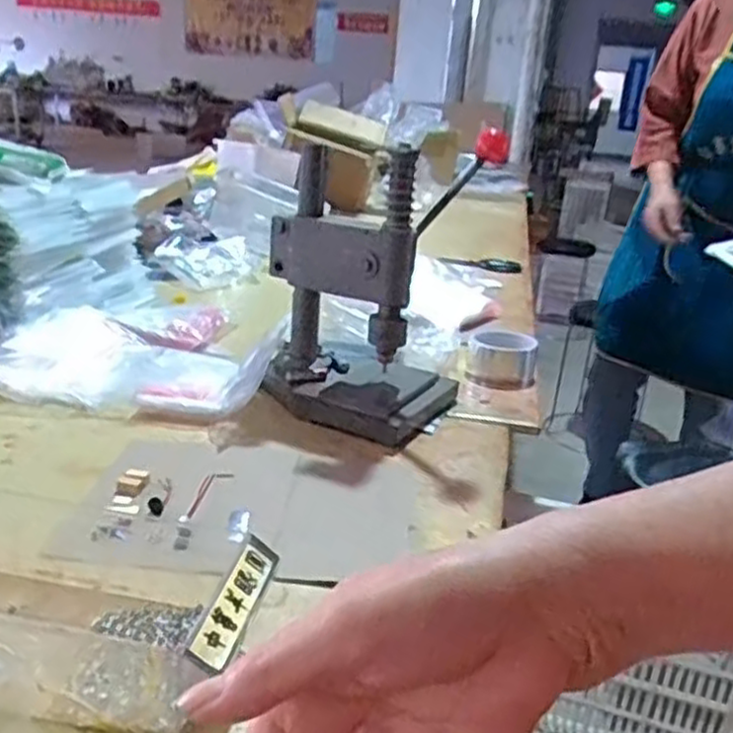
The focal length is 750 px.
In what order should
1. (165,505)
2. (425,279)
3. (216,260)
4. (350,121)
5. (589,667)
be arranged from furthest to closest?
(350,121), (216,260), (425,279), (165,505), (589,667)

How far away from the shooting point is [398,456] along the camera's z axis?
0.779 m

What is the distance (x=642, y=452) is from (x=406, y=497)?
864 millimetres

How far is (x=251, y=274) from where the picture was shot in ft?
4.828

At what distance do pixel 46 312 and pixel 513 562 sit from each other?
89.9 centimetres

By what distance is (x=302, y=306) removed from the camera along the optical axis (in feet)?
2.952

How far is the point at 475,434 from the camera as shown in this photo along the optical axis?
33.50 inches

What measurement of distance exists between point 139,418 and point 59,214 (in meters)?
0.399

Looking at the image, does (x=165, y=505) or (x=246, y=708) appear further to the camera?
(x=165, y=505)

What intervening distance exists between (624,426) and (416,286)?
94.9 centimetres

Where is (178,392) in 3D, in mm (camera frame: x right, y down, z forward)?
(-208, 29, 833)

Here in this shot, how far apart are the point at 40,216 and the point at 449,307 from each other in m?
0.663

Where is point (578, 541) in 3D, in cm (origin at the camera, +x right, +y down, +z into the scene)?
(7.2, 6.0, 25.8)

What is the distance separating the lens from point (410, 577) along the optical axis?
0.239 metres

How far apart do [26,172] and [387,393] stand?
586mm

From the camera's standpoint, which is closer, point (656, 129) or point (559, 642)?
point (559, 642)

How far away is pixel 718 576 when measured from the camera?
266mm

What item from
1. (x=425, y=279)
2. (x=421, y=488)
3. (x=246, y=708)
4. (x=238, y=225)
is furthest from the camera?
(x=238, y=225)

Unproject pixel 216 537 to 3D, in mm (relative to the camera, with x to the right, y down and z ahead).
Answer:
(-123, 140, 618)

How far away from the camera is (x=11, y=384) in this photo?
828 millimetres

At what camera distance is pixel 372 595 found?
0.235m

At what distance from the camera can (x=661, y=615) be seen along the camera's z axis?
262mm

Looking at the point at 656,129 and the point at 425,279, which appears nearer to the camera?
the point at 425,279
